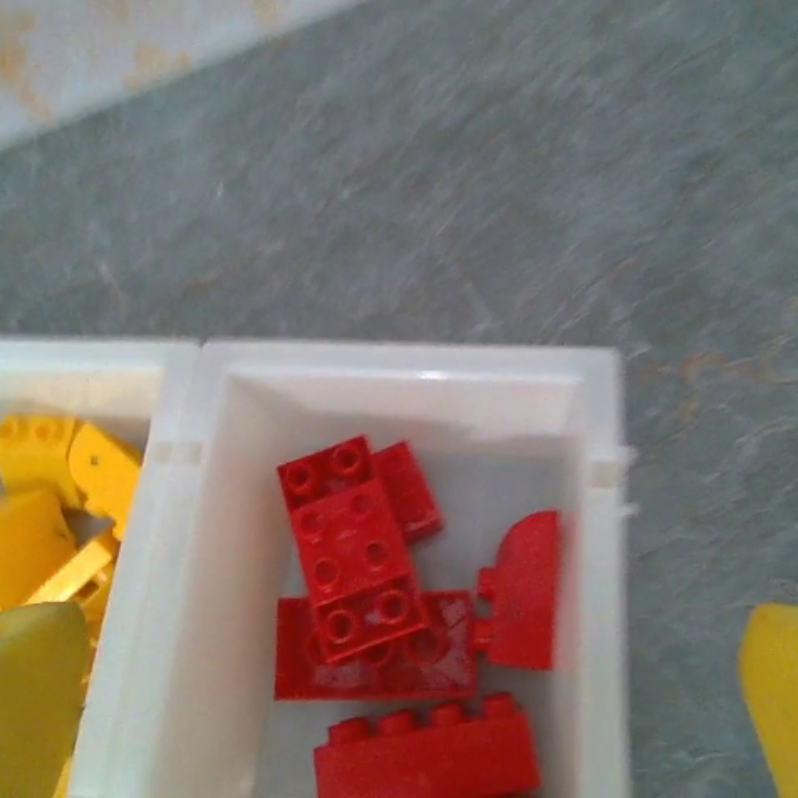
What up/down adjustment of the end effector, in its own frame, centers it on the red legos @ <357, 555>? 0.060 meters down
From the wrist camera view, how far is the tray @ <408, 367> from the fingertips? 0.098 meters
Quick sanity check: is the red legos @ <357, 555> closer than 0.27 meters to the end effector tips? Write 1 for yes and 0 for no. 1
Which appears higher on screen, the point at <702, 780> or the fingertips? the fingertips
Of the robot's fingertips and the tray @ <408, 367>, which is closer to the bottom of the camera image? the robot's fingertips
